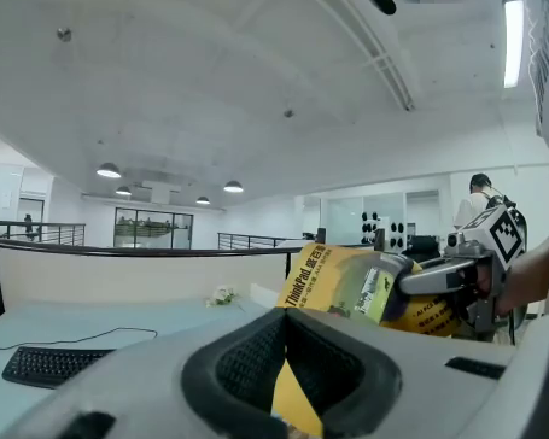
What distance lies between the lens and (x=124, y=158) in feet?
14.505

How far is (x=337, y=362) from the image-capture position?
6.2 centimetres

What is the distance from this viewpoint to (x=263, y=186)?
5416 mm

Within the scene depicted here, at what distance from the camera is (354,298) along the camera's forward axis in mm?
185

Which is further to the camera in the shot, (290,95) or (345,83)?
(290,95)

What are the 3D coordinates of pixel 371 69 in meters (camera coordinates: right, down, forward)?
(1.439, -2.274, 2.067)

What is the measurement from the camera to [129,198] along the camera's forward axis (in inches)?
210.72

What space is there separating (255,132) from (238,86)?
1438 millimetres

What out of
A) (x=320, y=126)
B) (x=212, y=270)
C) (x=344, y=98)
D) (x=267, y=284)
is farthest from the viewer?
(x=320, y=126)

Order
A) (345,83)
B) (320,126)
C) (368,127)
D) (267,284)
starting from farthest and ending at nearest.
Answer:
(320,126), (368,127), (345,83), (267,284)

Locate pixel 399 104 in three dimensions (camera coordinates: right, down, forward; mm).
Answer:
(2146, -1991, 2428)

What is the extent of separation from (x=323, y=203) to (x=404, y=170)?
3.276 meters

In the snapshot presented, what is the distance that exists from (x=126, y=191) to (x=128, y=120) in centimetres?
290.3

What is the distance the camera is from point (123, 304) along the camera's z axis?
702 mm

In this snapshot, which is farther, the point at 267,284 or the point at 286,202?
the point at 286,202

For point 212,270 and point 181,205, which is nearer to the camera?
point 212,270

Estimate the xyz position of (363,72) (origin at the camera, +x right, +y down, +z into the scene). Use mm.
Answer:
(1365, -2277, 2176)

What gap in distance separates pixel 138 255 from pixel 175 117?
375.4 cm

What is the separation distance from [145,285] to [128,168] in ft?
20.283

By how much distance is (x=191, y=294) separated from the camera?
0.947 metres

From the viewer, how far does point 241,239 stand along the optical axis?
6212 mm

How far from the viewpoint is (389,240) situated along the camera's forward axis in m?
4.489

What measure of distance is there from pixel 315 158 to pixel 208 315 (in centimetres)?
401.4
